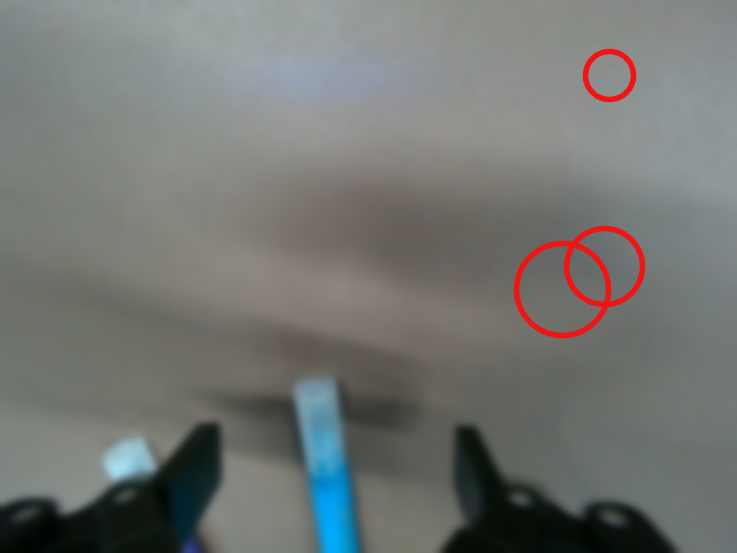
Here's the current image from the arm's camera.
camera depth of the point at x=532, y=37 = 12.2 cm
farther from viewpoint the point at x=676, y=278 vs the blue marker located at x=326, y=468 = the blue marker located at x=326, y=468
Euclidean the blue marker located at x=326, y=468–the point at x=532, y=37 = 15.9 cm
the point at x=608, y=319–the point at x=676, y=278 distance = 2.5 cm
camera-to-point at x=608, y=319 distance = 15.0 cm
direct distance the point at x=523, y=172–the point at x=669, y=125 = 4.3 cm
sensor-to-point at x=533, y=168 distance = 13.4 cm
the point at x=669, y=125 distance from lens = 12.9 cm
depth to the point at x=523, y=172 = 13.5 cm
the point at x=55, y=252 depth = 15.0 cm
